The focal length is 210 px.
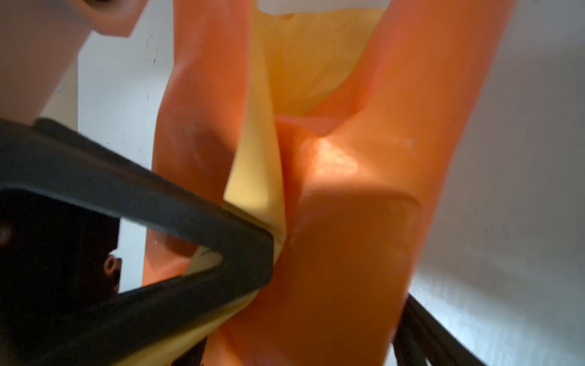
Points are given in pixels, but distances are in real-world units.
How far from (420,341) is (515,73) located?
0.115 metres

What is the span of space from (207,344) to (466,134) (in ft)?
0.499

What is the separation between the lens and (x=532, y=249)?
92 mm

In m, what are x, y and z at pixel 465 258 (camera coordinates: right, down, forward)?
(0.084, 0.038, 0.104)

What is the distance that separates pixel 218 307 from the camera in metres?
0.063

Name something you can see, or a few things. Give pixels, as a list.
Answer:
- paper [348, 253]

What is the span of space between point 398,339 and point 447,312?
4.2cm

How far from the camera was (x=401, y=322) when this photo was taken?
0.085 m

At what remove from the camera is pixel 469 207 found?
102 millimetres

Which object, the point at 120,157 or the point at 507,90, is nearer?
the point at 120,157

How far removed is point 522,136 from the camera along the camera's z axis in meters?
0.092

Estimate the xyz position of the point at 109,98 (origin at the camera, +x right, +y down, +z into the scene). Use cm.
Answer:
(-30.5, -12.0, 32.9)

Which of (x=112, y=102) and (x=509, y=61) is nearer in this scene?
(x=509, y=61)

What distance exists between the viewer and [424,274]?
11.3 centimetres

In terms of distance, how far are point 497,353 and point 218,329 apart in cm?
13.3

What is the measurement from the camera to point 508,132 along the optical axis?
0.094 meters

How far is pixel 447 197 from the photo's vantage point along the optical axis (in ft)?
0.350

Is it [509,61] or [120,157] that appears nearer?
[120,157]
